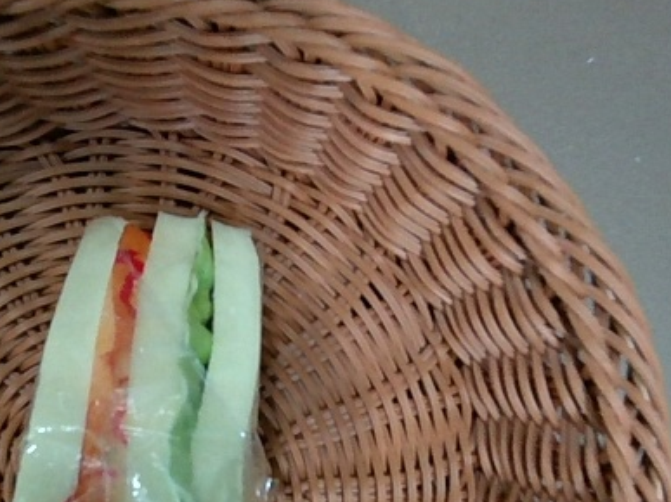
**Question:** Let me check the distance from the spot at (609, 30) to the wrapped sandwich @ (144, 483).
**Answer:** Measured point to point, the spot at (609, 30) and the wrapped sandwich @ (144, 483) are 18.5 cm apart.

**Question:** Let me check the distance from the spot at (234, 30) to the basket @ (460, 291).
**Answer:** Measured point to point, the spot at (234, 30) and the basket @ (460, 291) are 9.0 cm apart.

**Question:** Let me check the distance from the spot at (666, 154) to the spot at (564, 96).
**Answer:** Measured point to point, the spot at (666, 154) and the spot at (564, 96) are 3.7 cm apart.

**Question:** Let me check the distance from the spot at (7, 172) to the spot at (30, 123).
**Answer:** Measured point to point, the spot at (7, 172) and the spot at (30, 123) are 1.7 cm apart.

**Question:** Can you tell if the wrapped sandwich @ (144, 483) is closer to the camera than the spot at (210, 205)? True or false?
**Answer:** true

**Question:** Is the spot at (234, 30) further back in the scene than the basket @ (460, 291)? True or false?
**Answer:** false

